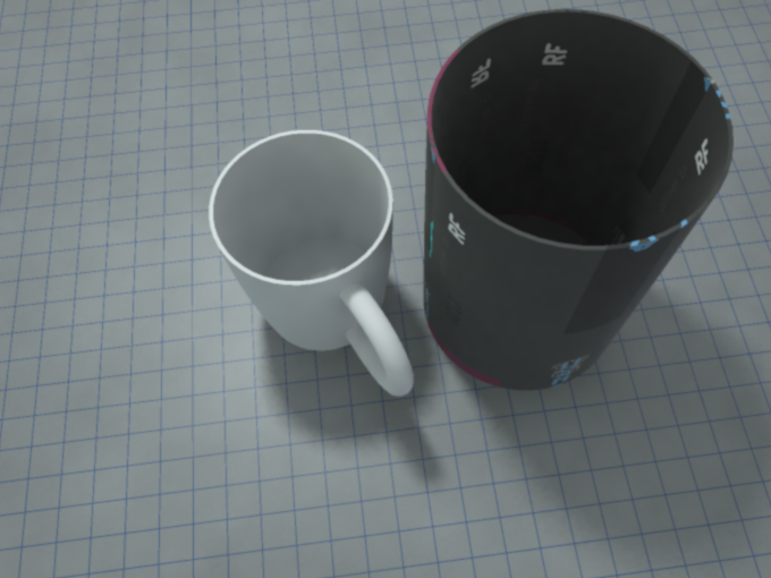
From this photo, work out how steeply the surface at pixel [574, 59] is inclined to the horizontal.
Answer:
90 deg
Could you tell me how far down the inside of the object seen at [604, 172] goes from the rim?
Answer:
12.6 centimeters
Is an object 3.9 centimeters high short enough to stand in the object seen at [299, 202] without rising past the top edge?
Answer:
Yes
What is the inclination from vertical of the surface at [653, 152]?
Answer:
1 deg
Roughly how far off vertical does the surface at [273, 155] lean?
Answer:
1 deg
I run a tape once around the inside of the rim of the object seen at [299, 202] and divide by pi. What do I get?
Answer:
6.8 centimeters
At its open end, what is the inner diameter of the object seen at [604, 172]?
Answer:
9.3 centimeters
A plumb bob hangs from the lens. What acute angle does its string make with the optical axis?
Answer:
27 deg
